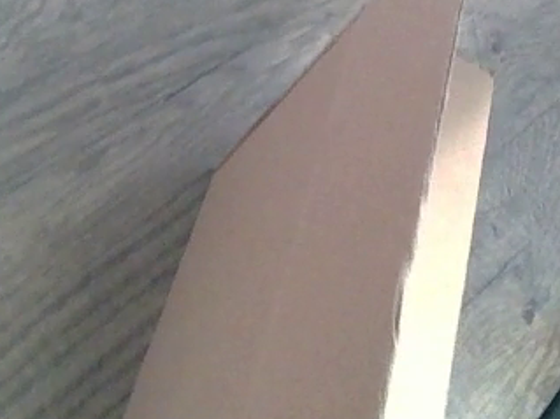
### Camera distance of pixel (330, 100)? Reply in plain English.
It's about 25 cm away.

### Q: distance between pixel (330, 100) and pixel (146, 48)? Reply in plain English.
It comes to 21 cm.

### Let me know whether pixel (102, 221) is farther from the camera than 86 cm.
Nope

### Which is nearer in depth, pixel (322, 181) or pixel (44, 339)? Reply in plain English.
pixel (322, 181)

